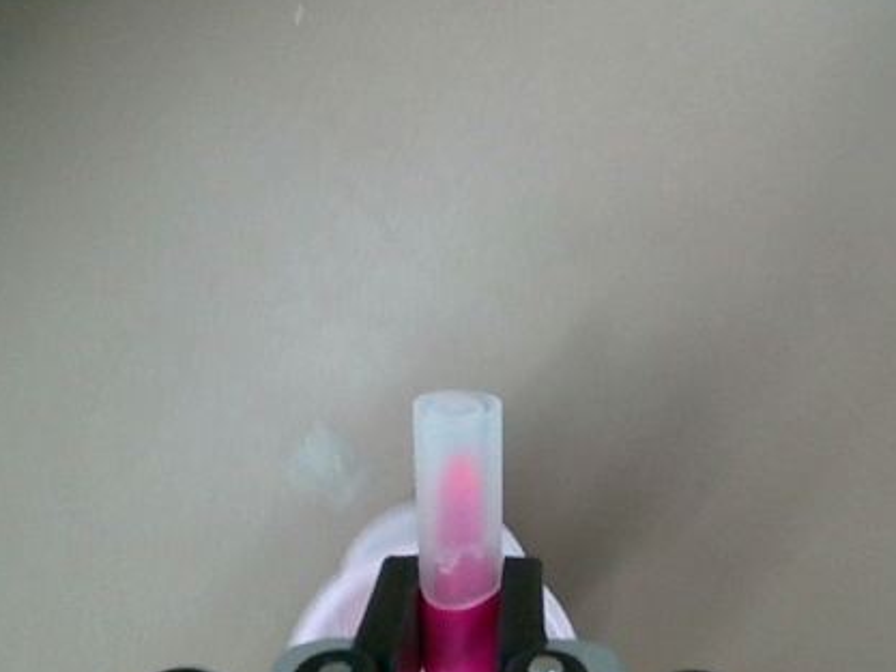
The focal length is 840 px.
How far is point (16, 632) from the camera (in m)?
0.32
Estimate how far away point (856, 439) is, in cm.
35.9
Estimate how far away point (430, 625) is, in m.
0.15
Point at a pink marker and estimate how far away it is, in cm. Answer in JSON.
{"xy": [458, 486], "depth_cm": 14.7}
